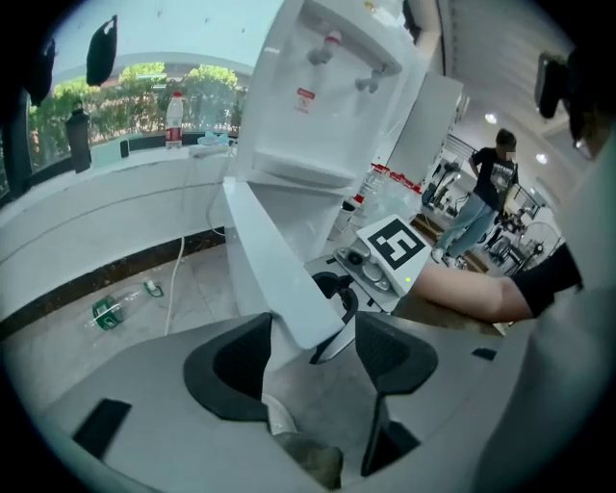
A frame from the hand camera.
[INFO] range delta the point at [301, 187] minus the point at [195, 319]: -6.9 centimeters
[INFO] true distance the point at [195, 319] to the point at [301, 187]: 50.2 centimeters
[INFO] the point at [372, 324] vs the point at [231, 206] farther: the point at [231, 206]
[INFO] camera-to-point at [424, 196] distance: 244.4 centimeters
